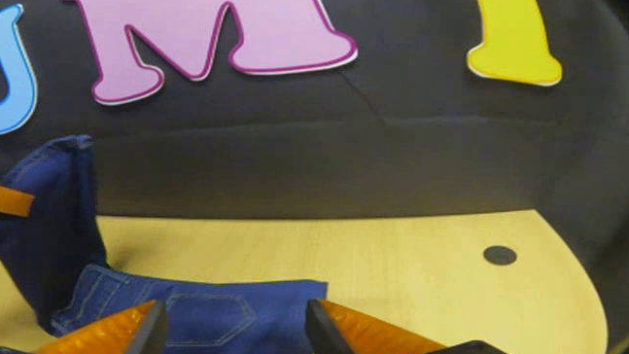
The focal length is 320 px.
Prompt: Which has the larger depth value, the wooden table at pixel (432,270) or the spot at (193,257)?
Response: spot at (193,257)

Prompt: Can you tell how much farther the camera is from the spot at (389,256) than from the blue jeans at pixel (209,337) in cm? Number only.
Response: 15.1

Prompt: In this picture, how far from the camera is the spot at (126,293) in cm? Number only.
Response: 32.3

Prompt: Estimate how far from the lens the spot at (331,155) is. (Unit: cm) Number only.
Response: 44.9

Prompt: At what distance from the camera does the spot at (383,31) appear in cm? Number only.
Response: 33.9

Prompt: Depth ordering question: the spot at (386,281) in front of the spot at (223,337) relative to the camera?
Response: No.

